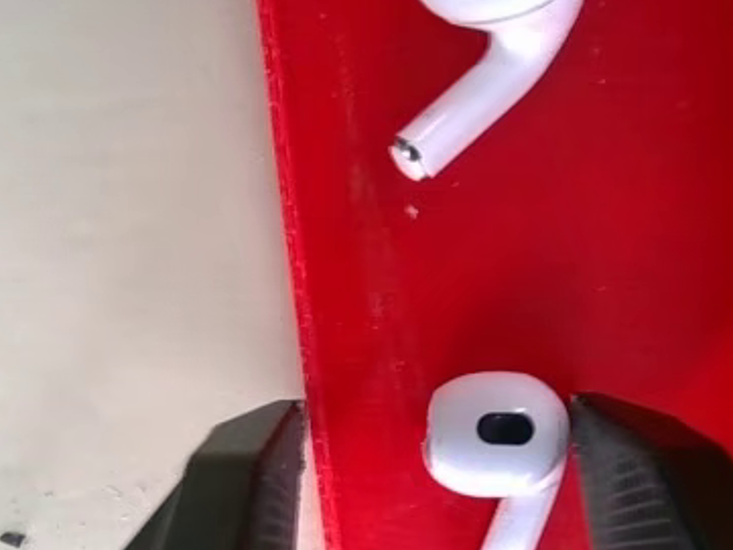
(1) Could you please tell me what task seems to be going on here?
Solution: The gripper seems to be positioned to pick up or place a white earbud.
(2) How far apart, point to point, are the earbud at pixel (x=496, y=459) and the spot at pixel (x=214, y=443), in centimeters?
Solution: Straight line: 3 cm.
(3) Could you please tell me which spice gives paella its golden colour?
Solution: Saffron
(4) Would the earbud at pixel (x=496, y=459) be more than 21 cm from the camera in this shot? (yes/no)
Solution: No.
(5) Tell me if the spot at pixel (x=356, y=419) is beyond 15 cm from the camera. (yes/no)
Solution: No.
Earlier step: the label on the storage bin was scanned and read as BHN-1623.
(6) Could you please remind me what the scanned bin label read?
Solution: BHN-1623
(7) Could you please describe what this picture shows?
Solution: Two white wireless earbuds, one of them partly out of frame, lie on a glossy red surface beside a pale surface, with dark gripper fingers at the bottom edge.
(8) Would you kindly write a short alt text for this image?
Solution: Two white earbuds on a red surface, seen from above a gripper.
(9) Camera distance of the spot at pixel (x=439, y=441), in centimeters?
Solution: I'd estimate 9 cm.
